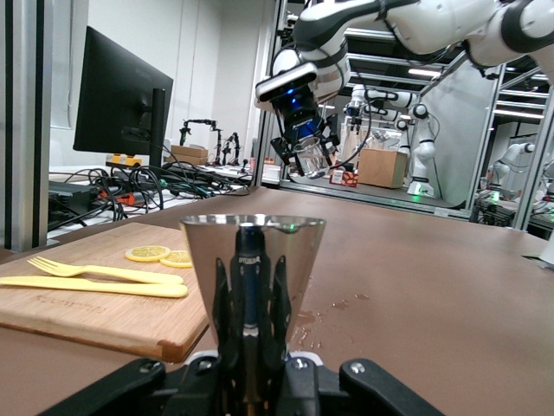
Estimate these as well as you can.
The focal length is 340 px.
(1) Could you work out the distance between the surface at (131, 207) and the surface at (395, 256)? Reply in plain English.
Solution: They're about 609 millimeters apart.
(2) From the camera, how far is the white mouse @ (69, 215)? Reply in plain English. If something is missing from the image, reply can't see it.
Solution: can't see it
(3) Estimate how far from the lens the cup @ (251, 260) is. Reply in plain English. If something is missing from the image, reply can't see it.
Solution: The cup @ (251, 260) sits about 106 millimeters away.
